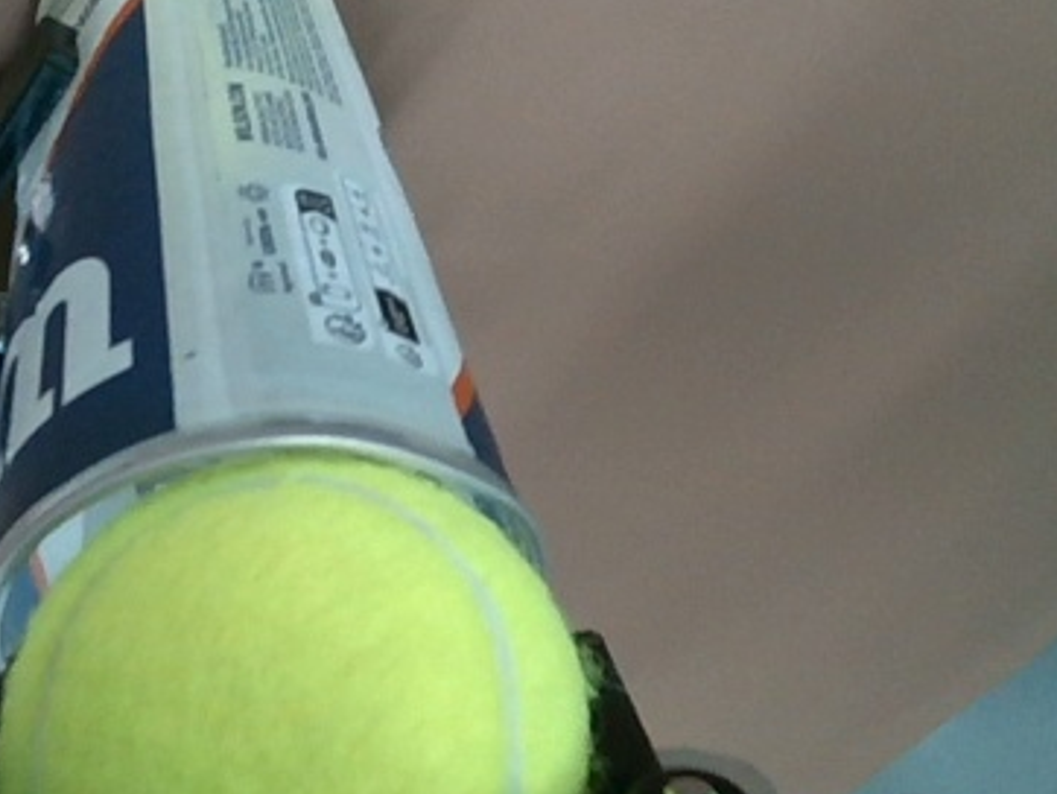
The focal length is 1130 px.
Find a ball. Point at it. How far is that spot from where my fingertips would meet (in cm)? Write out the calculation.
Where the fingertips would meet: pixel (311, 676), depth: about 16.4 cm
Ball: pixel (293, 739), depth: about 11.0 cm
Ahead = object depth - fingertip depth = 11.0 - 16.4 = -5.4 cm
Right of the fingertips: about 0.2 cm
Down from the fingertips: about -1.3 cm
Total distance = sqrt(ahead^2 + right^2 + down^2) = sqrt((-5.4)^2 + 0.2^2 + (-1.3)^2) = 5.6 cm
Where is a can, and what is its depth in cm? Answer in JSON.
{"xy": [226, 296], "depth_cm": 15.5}
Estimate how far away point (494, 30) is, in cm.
33.9
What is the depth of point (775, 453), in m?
0.501
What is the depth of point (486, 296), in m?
0.403
